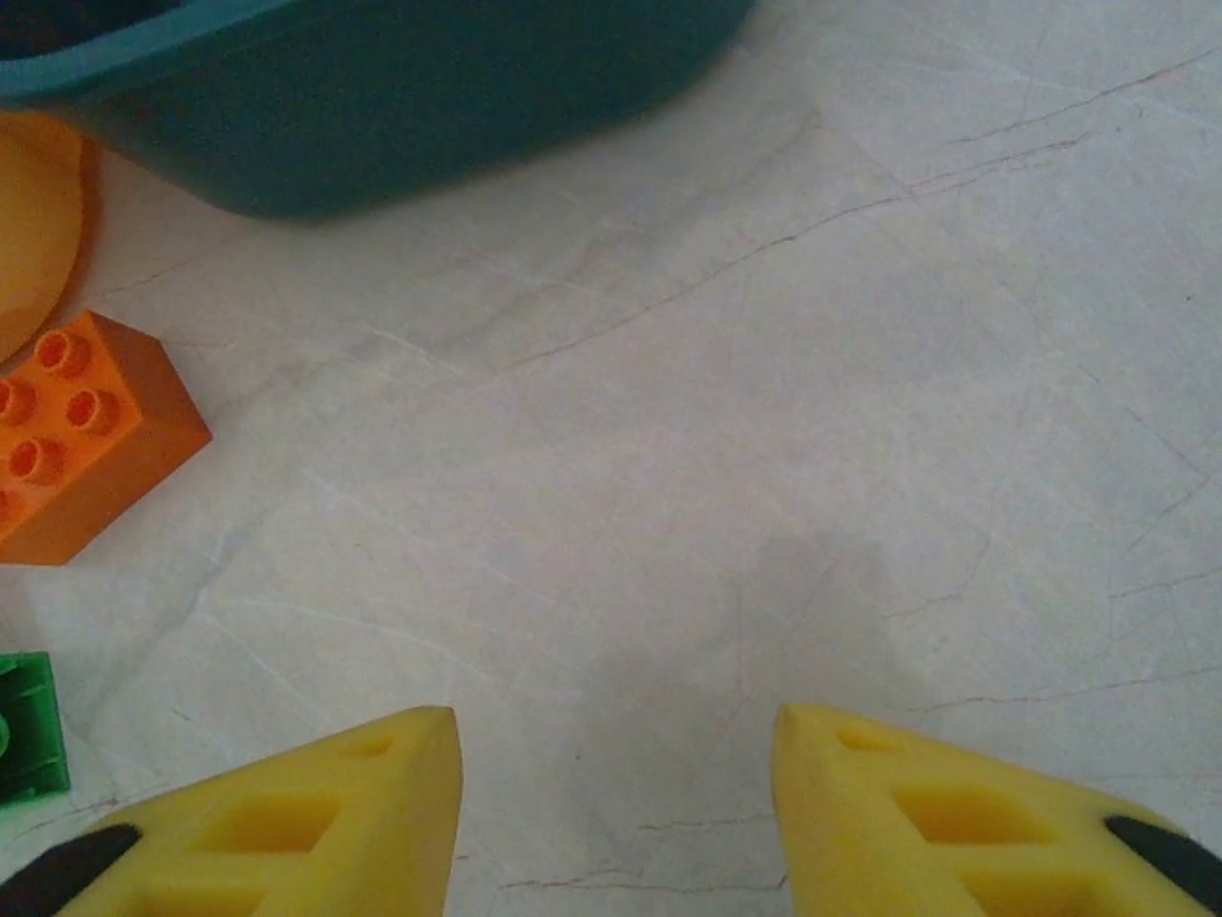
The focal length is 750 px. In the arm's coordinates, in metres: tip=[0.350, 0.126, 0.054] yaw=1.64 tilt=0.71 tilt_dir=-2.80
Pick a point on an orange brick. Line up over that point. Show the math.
Orange brick: at (100, 419)
Spot straight below the gripper: (667, 710)
Offset right in the picture: about -0.107 m
Offset up in the picture: about 0.056 m
Picture right, in the arm's axes = (cos(yaw), sin(yaw)) = (cos(1.64), sin(1.64)) = (-0.069, 0.998)
Picture up, in the arm's axes = (-sin(yaw), cos(yaw)) = (-0.998, -0.069)
Move = offset right * picture right + offset up * picture up = -0.107 * (-0.069, 0.998) + 0.056 * (-0.998, -0.069) = (-0.049, -0.111) m
Goal = tip + move = (0.350, 0.126) + (-0.049, -0.111) = (0.301, 0.015) m
Length of the move = sqrt((-0.049)^2 + (-0.111)^2) = 0.121 m
Lined up before moving (within 0.02 m)? 0.121 >= 0.02, so no
